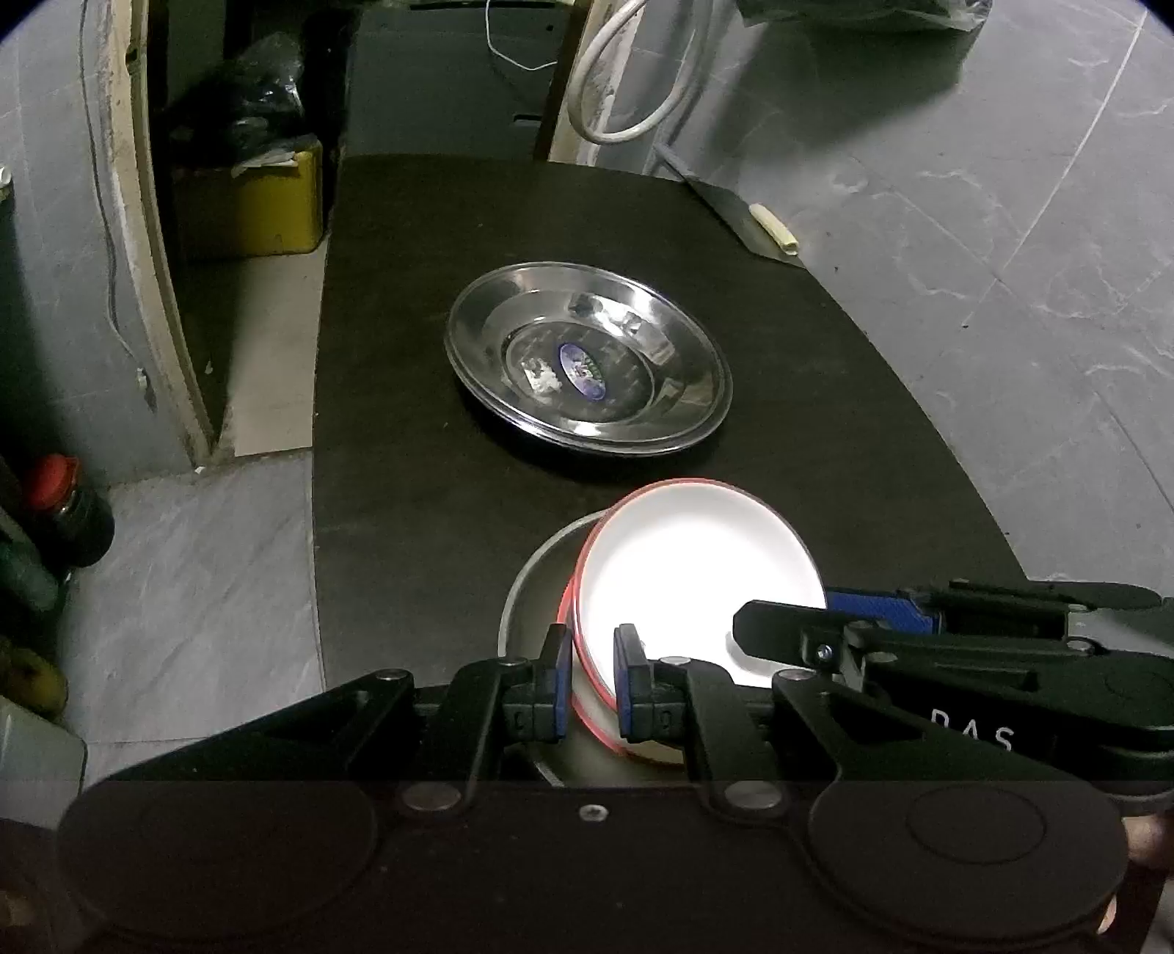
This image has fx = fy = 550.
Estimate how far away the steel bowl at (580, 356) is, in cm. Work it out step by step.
Physical span ≈ 16.5 cm
Opposite edges: (450, 313), (728, 406)
Apparent span = √((728 − 450)² + (406 − 313)²) = 293 px
Depth = focal length × physical span ÷ apparent span = 550 × 16.5 ÷ 293 = 31.0 cm
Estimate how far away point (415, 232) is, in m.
0.39
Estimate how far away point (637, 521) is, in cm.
18.3
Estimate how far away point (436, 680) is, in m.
0.20
